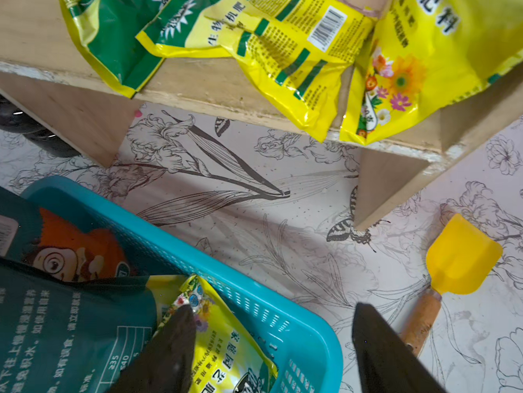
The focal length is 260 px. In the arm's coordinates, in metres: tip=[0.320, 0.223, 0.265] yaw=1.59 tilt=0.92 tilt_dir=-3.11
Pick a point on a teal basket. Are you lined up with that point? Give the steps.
Teal basket: pixel (310, 342)
Spot straight below the gripper: (279, 313)
Error right in the picture ≈ 0.030 m
Error up in the picture ≈ -0.022 m
Picture right, in the arm's axes = (cos(yaw), sin(yaw)) = (cos(1.59), sin(1.59)) = (-0.019, 1.000)
Picture up, in the arm's axes = (-sin(yaw), cos(yaw)) = (-1.000, -0.019)
Move = error right * picture right + error up * picture up = 0.030 * (-0.019, 1.000) + (-0.022) * (-1.000, -0.019) = (0.021, 0.030) m
Target = tip + move = (0.320, 0.223) + (0.021, 0.030) = (0.341, 0.253) m
Distance to move = sqrt(0.021^2 + 0.030^2) = 0.037 m
Lined up (within 0.02 m)? 0.037 >= 0.02, so no
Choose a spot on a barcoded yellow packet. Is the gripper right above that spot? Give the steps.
Barcoded yellow packet: pixel (243, 11)
Spot straight below the gripper: (279, 313)
Error right in the picture ≈ -0.026 m
Error up in the picture ≈ 0.177 m
Picture right, in the arm's axes = (cos(yaw), sin(yaw)) = (cos(1.59), sin(1.59)) = (-0.019, 1.000)
Picture up, in the arm's axes = (-sin(yaw), cos(yaw)) = (-1.000, -0.019)
Move = error right * picture right + error up * picture up = -0.026 * (-0.019, 1.000) + 0.177 * (-1.000, -0.019) = (-0.177, -0.029) m
Target = tip + move = (0.320, 0.223) + (-0.177, -0.029) = (0.143, 0.194) m
Distance to move = sqrt((-0.177)^2 + (-0.029)^2) = 0.179 m
Lined up (within 0.02 m)? 0.179 >= 0.02, so no
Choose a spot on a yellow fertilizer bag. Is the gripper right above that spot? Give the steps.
Yellow fertilizer bag: pixel (481, 1)
Spot straight below the gripper: (279, 313)
Error right in the picture ≈ 0.082 m
Error up in the picture ≈ 0.108 m
Picture right, in the arm's axes = (cos(yaw), sin(yaw)) = (cos(1.59), sin(1.59)) = (-0.019, 1.000)
Picture up, in the arm's axes = (-sin(yaw), cos(yaw)) = (-1.000, -0.019)
Move = error right * picture right + error up * picture up = 0.082 * (-0.019, 1.000) + 0.108 * (-1.000, -0.019) = (-0.110, 0.080) m
Target = tip + move = (0.320, 0.223) + (-0.110, 0.080) = (0.210, 0.303) m
Distance to move = sqrt((-0.110)^2 + 0.080^2) = 0.136 m
Lined up (within 0.02 m)? 0.136 >= 0.02, so no
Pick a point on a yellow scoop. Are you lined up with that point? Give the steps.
Yellow scoop: pixel (463, 256)
Spot straight below the gripper: (279, 313)
Error right in the picture ≈ 0.240 m
Error up in the picture ≈ 0.063 m
Picture right, in the arm's axes = (cos(yaw), sin(yaw)) = (cos(1.59), sin(1.59)) = (-0.019, 1.000)
Picture up, in the arm's axes = (-sin(yaw), cos(yaw)) = (-1.000, -0.019)
Move = error right * picture right + error up * picture up = 0.240 * (-0.019, 1.000) + 0.063 * (-1.000, -0.019) = (-0.068, 0.239) m
Target = tip + move = (0.320, 0.223) + (-0.068, 0.239) = (0.252, 0.462) m
Distance to move = sqrt((-0.068)^2 + 0.239^2) = 0.248 m
Lined up (within 0.02 m)? 0.248 >= 0.02, so no
